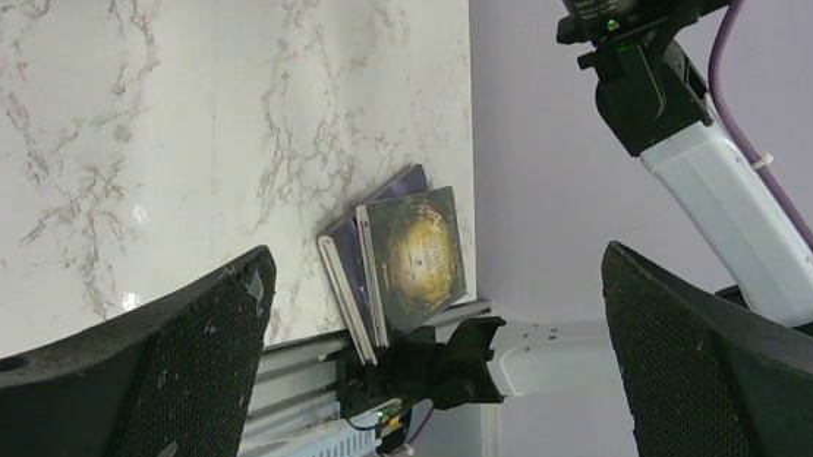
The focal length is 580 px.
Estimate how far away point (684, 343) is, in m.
0.097
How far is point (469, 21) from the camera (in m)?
0.989
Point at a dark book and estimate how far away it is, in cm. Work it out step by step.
Pixel: (415, 274)
Endpoints: (403, 197), (423, 323)
Size in pixels = sqrt((423 - 403)^2 + (323 - 197)^2) = 128 px
True size ≈ 14.7 cm
Distance = focal length * true size / size in pixels = 580 * 14.7 / 128 = 66.6 cm
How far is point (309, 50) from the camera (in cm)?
58.4
